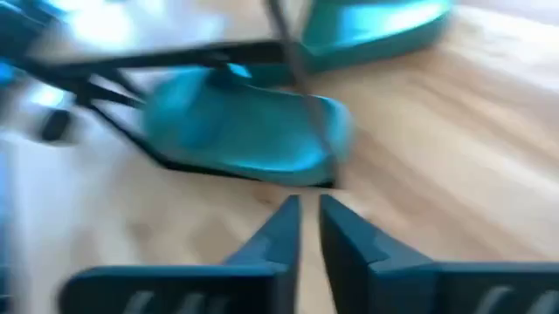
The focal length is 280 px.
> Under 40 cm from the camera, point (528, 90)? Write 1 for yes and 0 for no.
1
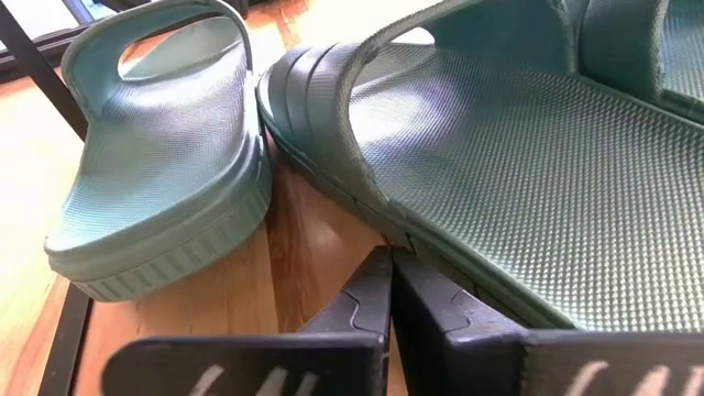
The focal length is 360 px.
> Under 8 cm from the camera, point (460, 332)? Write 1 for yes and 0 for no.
1
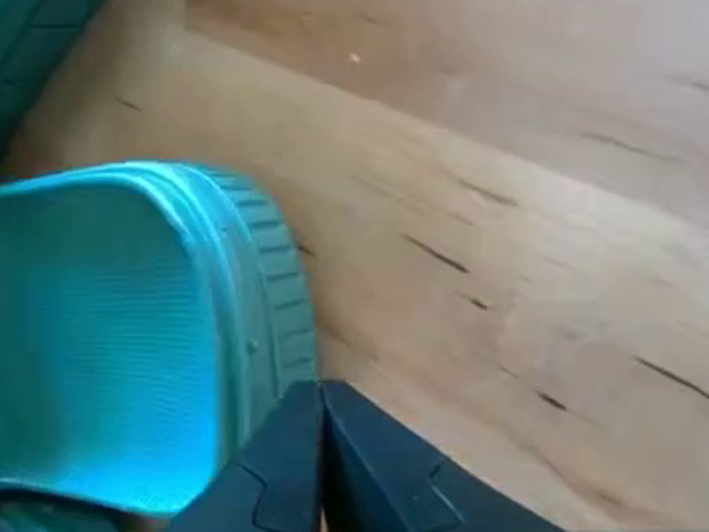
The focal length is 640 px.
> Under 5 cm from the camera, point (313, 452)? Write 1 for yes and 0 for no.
0
